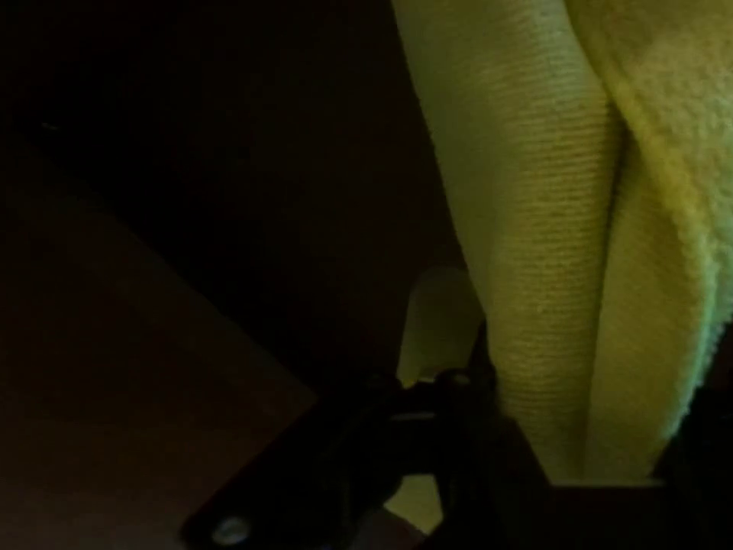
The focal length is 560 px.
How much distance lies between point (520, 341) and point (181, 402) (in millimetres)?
248

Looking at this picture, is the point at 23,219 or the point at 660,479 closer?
the point at 660,479

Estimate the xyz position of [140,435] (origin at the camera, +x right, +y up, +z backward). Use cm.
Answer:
(-10.8, -7.7, -27.8)

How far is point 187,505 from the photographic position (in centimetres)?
27.2

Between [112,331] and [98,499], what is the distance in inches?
3.50

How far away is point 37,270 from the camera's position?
0.293 meters

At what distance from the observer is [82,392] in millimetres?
271

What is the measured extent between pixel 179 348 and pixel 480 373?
0.795ft

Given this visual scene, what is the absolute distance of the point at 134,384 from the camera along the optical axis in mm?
293

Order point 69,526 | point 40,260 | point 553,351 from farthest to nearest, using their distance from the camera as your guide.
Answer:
point 40,260 > point 69,526 > point 553,351

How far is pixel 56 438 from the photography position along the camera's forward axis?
251mm

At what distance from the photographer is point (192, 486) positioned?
0.922 feet

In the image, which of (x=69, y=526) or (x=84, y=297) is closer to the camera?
(x=69, y=526)

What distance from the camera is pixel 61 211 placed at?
1.072 feet

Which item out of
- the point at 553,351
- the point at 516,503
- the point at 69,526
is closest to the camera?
the point at 516,503

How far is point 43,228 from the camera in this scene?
311 mm

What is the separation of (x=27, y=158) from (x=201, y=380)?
0.521ft

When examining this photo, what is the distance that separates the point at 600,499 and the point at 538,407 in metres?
0.022

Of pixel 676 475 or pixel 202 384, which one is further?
pixel 202 384

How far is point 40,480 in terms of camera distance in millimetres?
236

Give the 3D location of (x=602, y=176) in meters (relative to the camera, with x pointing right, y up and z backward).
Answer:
(0.036, 0.015, -0.084)

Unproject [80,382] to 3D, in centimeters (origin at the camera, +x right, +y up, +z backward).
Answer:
(-13.2, -5.0, -27.3)

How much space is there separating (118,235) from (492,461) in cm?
31.0
